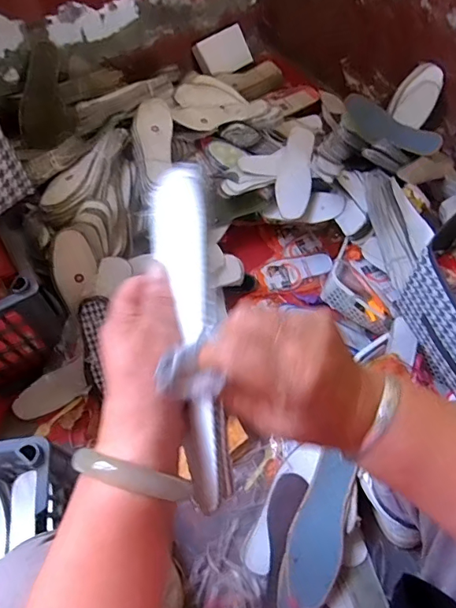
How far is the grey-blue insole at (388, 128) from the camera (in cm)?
108.8
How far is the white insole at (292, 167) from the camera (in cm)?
92.9
